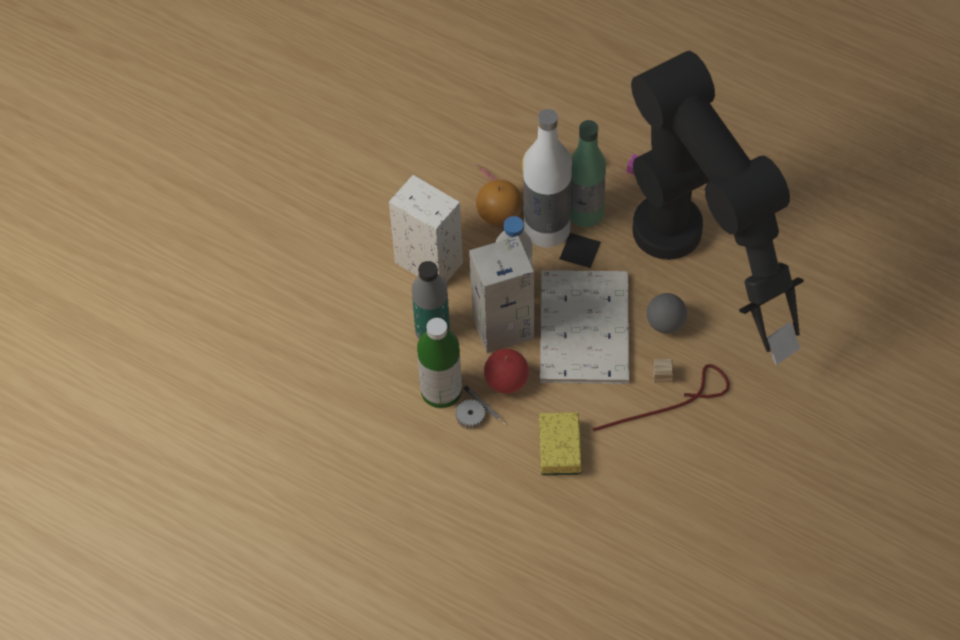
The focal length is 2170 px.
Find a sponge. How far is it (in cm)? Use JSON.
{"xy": [560, 443], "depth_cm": 331.1}
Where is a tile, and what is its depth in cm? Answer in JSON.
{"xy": [783, 343], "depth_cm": 333.0}
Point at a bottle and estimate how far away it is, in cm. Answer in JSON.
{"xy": [588, 178], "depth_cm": 344.3}
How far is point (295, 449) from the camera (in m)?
3.352
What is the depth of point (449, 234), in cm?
341.2
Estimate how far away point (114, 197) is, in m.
3.611
